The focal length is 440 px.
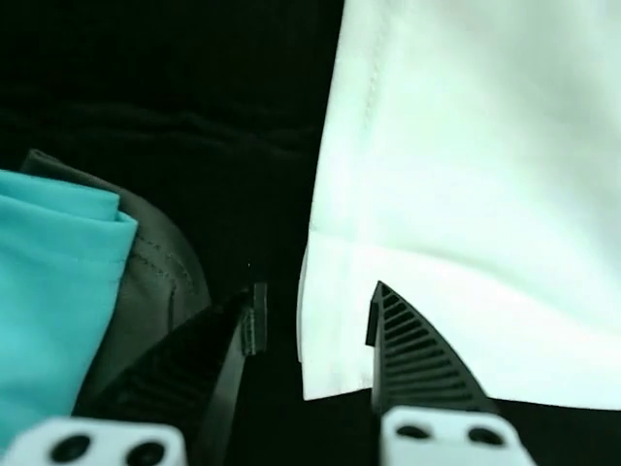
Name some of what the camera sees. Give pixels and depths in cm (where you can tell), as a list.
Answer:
- dark cloth (160, 263)
- teal cloth (49, 282): 14.2 cm

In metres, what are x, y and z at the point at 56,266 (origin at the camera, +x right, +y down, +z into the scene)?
(-0.078, 0.013, 0.142)

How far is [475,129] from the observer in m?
0.155

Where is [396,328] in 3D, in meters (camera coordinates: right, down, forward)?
(0.023, 0.025, 0.107)

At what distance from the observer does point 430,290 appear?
166 millimetres

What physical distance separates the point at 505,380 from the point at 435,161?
86mm

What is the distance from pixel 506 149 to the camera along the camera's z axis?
156 millimetres

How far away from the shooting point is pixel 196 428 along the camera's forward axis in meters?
0.079

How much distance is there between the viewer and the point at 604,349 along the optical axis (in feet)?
0.536

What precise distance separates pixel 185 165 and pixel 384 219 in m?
0.075

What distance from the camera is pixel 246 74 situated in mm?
147

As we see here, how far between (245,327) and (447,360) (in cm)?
5.1

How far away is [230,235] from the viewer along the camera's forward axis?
16.3 cm

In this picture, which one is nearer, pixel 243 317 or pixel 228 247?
pixel 243 317

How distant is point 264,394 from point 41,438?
0.367 ft

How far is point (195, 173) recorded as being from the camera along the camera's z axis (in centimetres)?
15.9
